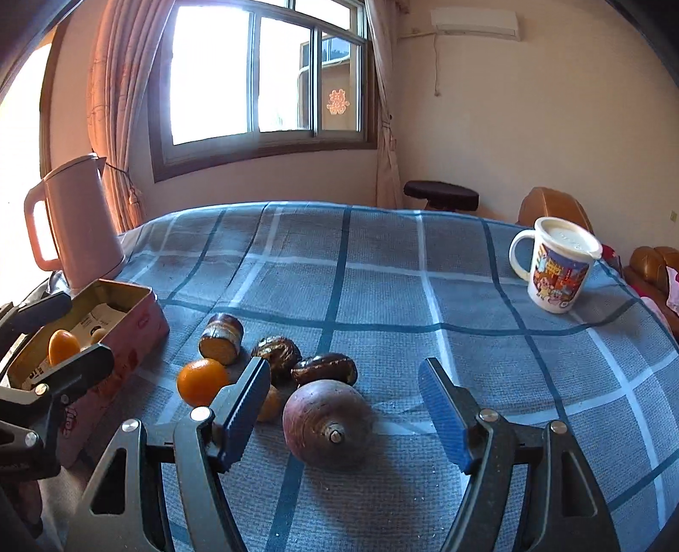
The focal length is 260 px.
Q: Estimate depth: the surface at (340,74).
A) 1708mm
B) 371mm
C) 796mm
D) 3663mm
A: A)
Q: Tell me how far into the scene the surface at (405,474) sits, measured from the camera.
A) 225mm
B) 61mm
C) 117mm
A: C)
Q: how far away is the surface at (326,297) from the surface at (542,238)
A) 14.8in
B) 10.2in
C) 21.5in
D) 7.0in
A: B)
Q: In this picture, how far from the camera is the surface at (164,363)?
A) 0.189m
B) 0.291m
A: A)
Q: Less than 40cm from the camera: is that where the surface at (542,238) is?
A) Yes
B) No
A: A)
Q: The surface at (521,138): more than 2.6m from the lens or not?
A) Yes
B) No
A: B)
